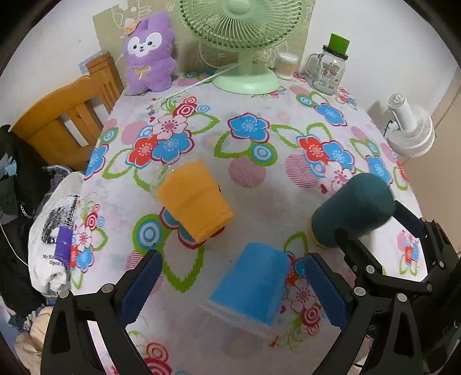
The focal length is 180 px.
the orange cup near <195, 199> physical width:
0.06 m.
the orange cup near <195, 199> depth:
0.17 m.
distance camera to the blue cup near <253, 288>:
0.13 m.
